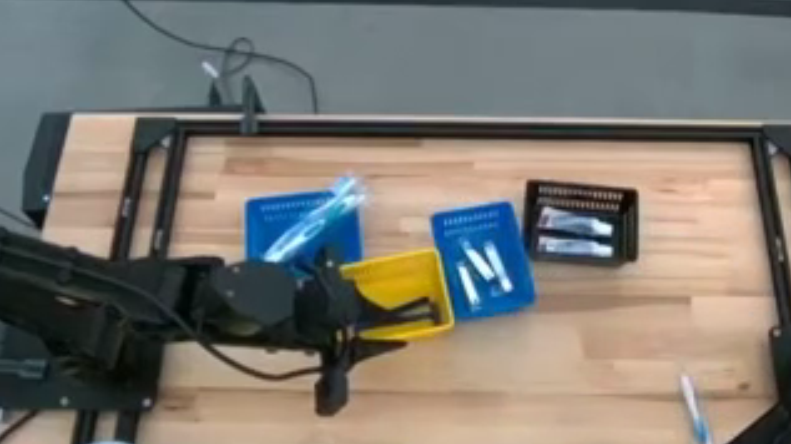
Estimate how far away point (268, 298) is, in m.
0.717
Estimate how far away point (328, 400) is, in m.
0.779
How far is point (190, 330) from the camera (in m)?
0.738
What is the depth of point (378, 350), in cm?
83.8
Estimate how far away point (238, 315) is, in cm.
71.4
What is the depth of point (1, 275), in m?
0.708
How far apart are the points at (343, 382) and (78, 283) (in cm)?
26.2
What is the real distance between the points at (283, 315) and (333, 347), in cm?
6.6
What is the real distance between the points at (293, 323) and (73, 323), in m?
0.282
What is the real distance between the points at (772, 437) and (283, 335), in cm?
46.2
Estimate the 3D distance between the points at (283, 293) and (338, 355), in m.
0.111
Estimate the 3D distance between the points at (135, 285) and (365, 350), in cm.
23.3
